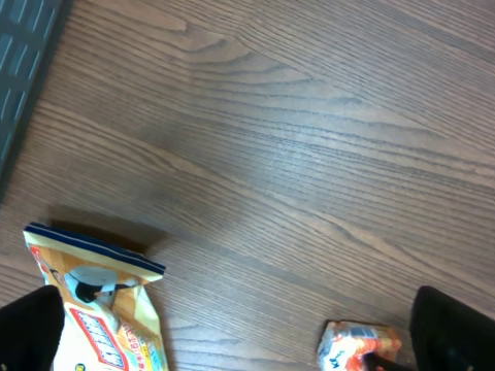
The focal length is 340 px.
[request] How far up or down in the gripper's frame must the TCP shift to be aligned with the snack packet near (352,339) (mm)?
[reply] 218 millimetres down
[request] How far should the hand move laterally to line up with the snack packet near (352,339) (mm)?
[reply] 124 millimetres to the right
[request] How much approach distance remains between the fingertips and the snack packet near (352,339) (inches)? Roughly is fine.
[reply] roughly 7 inches
